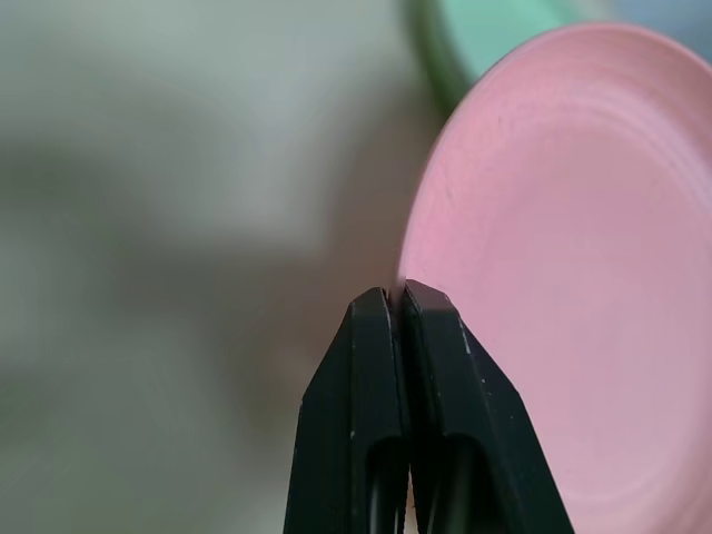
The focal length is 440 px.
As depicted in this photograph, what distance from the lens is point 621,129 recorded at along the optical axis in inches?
6.57

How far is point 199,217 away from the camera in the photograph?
14.1cm

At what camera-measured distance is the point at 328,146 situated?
183mm

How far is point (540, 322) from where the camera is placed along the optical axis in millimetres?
139

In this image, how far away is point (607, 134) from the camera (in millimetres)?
164

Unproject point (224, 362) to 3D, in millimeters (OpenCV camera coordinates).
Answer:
(-37, 28, 129)

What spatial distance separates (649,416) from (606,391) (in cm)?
2.7

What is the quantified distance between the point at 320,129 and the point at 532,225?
9.3 centimetres

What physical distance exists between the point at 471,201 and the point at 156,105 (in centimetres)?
10.8

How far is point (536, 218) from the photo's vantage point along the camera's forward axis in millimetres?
144

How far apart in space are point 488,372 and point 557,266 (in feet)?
0.30

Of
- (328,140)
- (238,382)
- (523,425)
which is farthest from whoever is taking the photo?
(328,140)

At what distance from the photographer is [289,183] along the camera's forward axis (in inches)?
6.54

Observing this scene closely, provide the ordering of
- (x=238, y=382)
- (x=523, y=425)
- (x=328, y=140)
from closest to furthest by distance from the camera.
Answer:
(x=523, y=425) → (x=238, y=382) → (x=328, y=140)

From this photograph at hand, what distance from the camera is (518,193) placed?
142 millimetres

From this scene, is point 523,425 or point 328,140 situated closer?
point 523,425

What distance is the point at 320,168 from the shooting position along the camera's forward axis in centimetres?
17.7

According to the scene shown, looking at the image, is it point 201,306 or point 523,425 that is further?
point 201,306

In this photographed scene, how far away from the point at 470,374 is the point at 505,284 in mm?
75

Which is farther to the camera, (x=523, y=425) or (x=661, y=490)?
(x=661, y=490)

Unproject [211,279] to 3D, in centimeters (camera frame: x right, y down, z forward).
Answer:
(-4.3, 0.4, 13.6)

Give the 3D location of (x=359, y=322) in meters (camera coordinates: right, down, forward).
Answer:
(0.002, 0.010, 0.076)

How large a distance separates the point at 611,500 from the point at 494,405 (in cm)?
12.7
